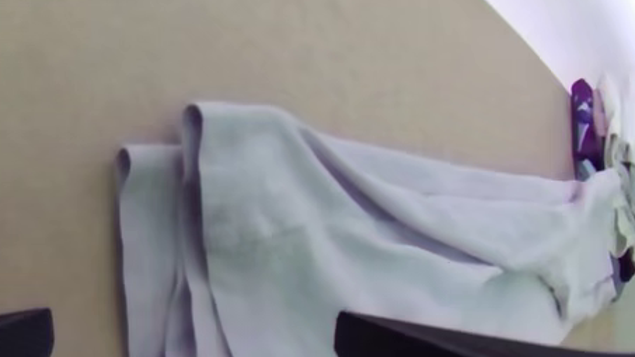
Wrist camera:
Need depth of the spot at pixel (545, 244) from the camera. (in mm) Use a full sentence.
From where the picture was taken, the spot at pixel (545, 244) is about 401 millimeters away.
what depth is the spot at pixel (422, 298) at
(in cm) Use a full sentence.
Seen from the camera, the spot at pixel (422, 298) lies at a depth of 25.8 centimeters.
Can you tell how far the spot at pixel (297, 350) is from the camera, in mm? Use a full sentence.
The spot at pixel (297, 350) is at a depth of 207 millimeters.
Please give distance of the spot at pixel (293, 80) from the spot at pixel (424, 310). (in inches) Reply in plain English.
Straight-line distance, the spot at pixel (293, 80) to the spot at pixel (424, 310): 5.6 inches.
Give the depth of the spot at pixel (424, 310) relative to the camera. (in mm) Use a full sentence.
From the lens, the spot at pixel (424, 310) is about 259 millimeters away.
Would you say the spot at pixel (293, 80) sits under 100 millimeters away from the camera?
No
